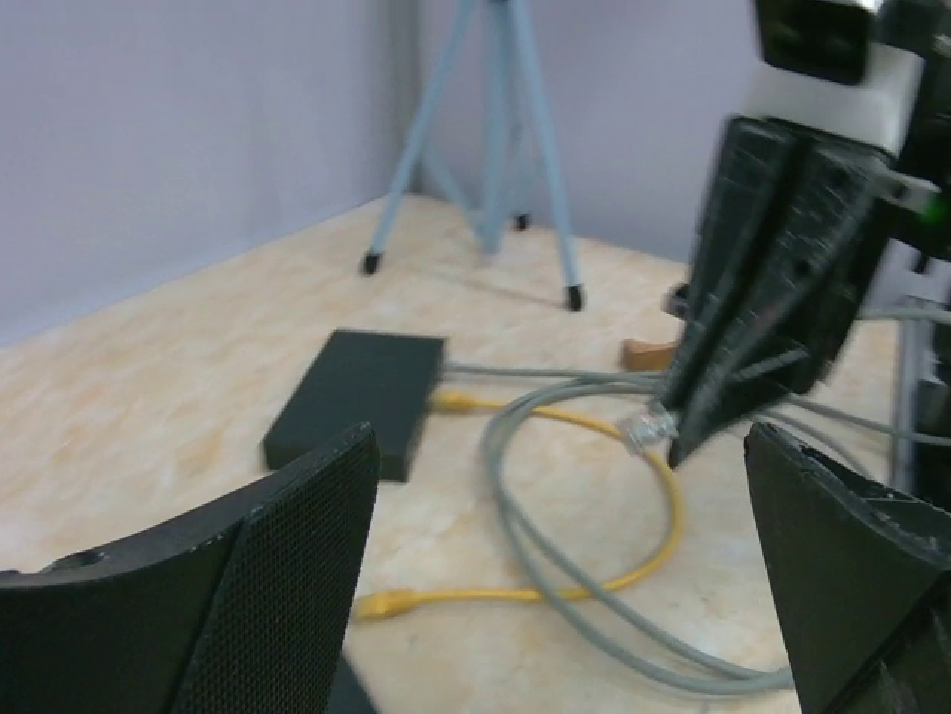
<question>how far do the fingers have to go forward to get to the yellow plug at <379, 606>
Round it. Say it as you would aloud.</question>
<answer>four centimetres</answer>
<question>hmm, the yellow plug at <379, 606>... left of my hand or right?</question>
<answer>left</answer>
